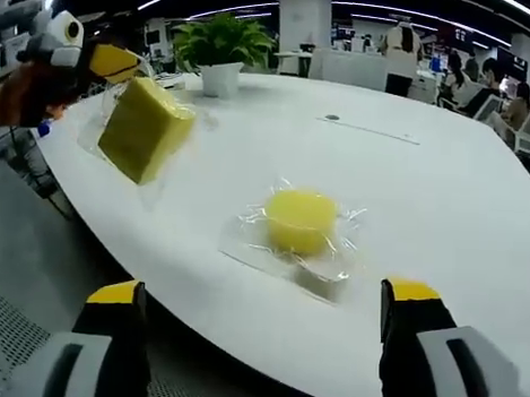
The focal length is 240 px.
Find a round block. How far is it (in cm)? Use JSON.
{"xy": [298, 219], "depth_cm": 24.3}
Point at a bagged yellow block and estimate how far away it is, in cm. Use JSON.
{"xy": [144, 126], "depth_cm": 18.4}
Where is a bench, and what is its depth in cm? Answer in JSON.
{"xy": [443, 206], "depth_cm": 30.3}
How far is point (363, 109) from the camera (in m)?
0.703
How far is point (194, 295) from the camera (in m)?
0.209
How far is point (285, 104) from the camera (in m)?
0.728
